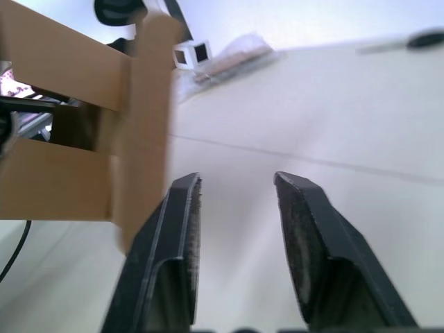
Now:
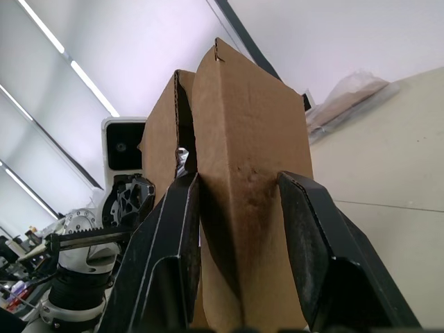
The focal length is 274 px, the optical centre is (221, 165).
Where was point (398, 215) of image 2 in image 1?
[243, 153]
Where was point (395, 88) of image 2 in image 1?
[276, 56]
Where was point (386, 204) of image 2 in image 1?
[238, 144]
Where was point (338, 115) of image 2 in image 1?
[227, 69]
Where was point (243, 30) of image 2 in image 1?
out of view
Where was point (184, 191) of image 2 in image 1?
on the gripper
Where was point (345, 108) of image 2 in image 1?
[234, 64]
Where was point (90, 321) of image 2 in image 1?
out of view
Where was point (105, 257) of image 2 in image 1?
out of view
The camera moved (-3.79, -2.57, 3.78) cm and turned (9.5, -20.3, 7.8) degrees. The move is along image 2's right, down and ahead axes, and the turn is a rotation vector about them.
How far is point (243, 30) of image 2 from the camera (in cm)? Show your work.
Same point in image 1: out of view, so can't triangulate
Depth ≈ 111.1 cm
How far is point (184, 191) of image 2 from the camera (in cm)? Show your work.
Same point in image 1: it moves with the camera, so can't triangulate
Depth ≈ 7.6 cm
